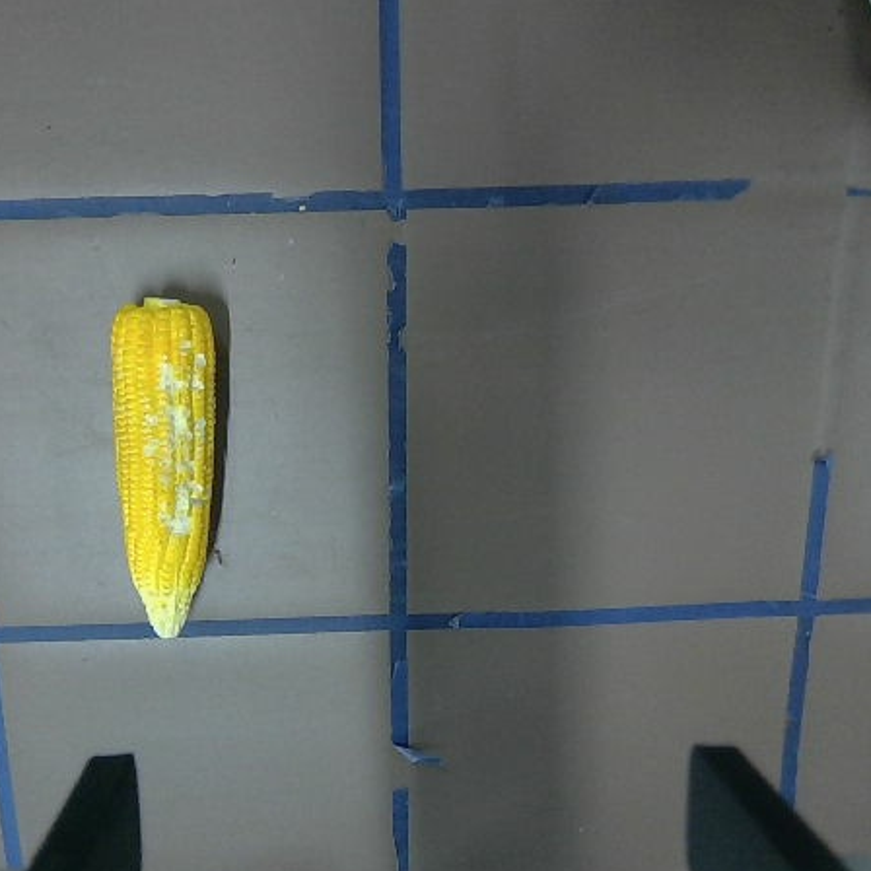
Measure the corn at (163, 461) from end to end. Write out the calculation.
Physical size ≈ 18.0 cm
Opposite edges: (163, 300), (163, 636)
Size in the image = 636 − 300 = 336 px
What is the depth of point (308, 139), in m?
0.453
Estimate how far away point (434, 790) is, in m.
0.551
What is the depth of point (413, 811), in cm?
55.5
